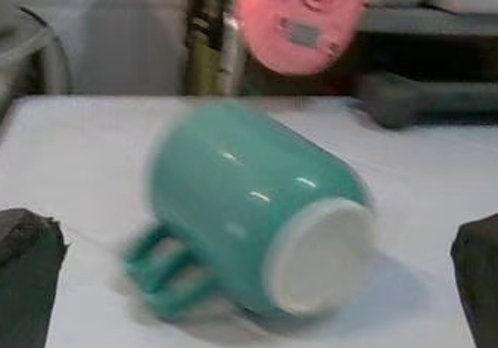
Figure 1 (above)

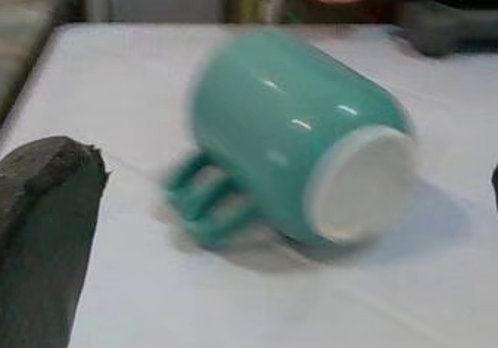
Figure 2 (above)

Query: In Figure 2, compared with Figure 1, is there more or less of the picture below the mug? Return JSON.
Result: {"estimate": "more"}
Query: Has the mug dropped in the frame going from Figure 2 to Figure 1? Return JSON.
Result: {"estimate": "yes"}
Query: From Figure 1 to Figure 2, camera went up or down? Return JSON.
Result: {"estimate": "down"}
